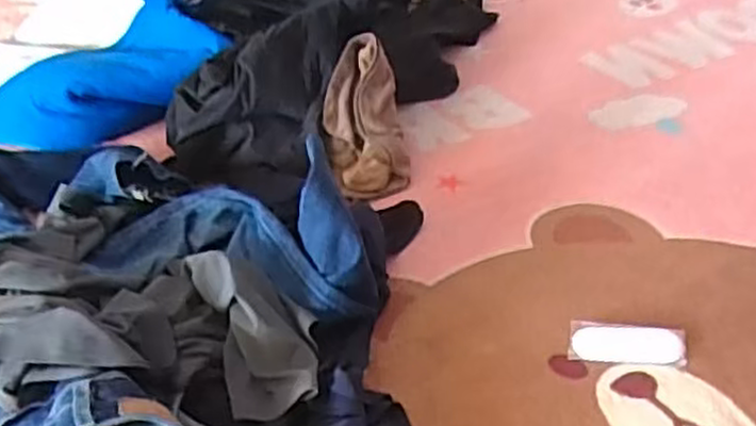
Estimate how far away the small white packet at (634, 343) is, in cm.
72.6
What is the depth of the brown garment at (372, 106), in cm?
97.9
